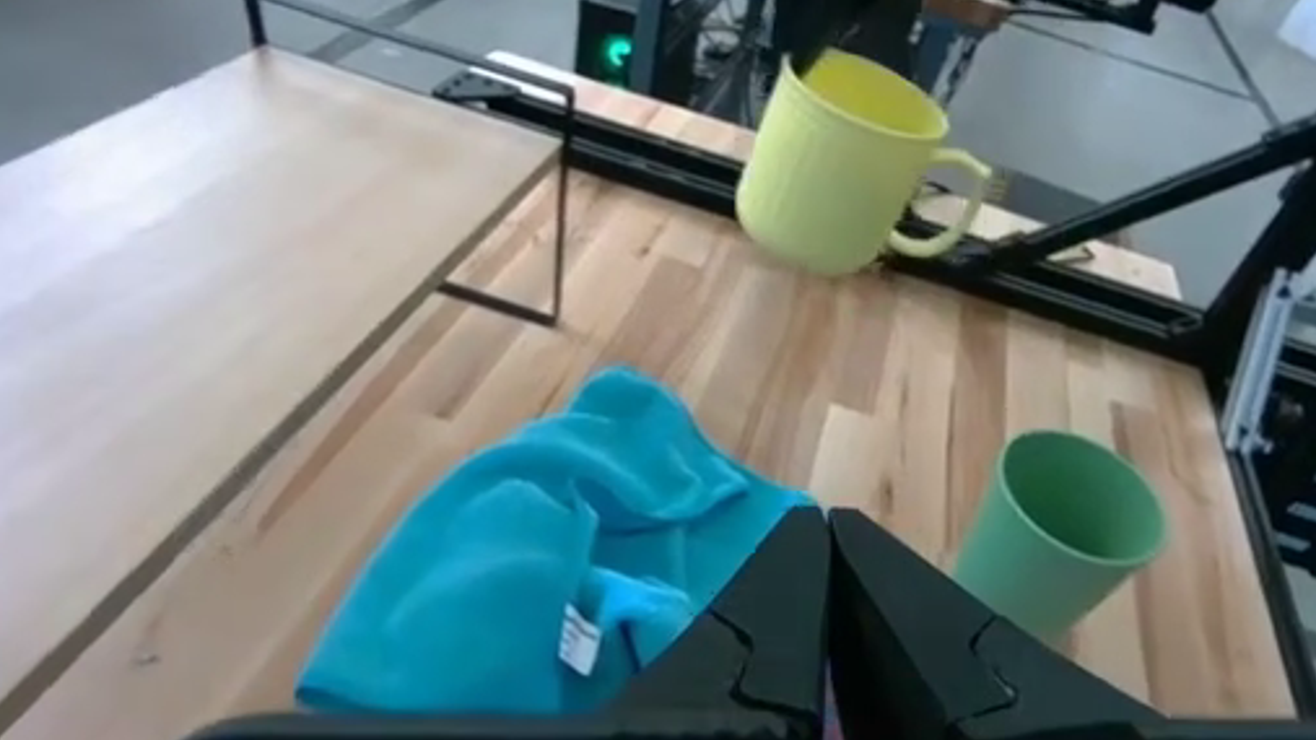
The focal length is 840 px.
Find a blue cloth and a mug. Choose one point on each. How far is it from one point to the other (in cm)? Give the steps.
Blue cloth: at (476, 562), depth ~ 41.1 cm
Mug: at (1052, 556), depth ~ 39.6 cm
Difference across the image ~ 27.7 cm
Depth difference = 41.1 - 39.6 = 1.5 cm
Total distance = sqrt(difference across the image**2 + depth difference**2) = sqrt(27.7**2 + 1.5**2) = 27.7 cm
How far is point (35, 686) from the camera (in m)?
0.231
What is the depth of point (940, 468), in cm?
58.5
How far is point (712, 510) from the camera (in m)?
0.491
